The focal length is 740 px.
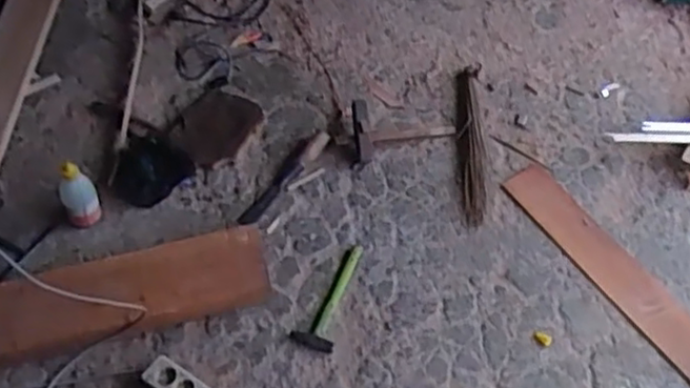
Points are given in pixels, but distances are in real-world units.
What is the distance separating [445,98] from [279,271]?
611 mm

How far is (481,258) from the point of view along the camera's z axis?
156.5 cm

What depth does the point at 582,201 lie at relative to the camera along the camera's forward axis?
65.07 inches

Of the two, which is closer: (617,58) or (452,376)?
(452,376)

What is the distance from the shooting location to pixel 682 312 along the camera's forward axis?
1.469 meters

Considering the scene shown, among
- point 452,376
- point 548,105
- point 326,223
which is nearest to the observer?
point 452,376

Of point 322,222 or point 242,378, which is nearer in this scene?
point 242,378

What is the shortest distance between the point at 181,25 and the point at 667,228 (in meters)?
1.273

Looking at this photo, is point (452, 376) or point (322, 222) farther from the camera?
point (322, 222)

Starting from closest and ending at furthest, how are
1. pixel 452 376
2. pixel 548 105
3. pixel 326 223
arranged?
pixel 452 376, pixel 326 223, pixel 548 105

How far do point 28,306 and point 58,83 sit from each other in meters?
0.607

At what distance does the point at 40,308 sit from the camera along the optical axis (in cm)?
146.0

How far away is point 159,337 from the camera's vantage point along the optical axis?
150.8 cm

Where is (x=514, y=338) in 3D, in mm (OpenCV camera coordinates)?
(340, 288, 1462)

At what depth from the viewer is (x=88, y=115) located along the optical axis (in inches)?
69.44

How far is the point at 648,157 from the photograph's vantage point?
5.577 ft

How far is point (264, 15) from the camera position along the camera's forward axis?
195.6 cm

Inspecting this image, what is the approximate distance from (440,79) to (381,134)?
0.236m

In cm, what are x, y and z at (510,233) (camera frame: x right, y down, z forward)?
(36.3, 8.8, 159.8)

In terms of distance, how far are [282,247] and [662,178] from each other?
0.893 m

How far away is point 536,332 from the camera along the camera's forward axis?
146.8 centimetres

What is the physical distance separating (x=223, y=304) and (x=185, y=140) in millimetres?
424

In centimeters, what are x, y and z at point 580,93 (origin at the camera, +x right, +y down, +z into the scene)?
(59.5, -25.6, 182.3)
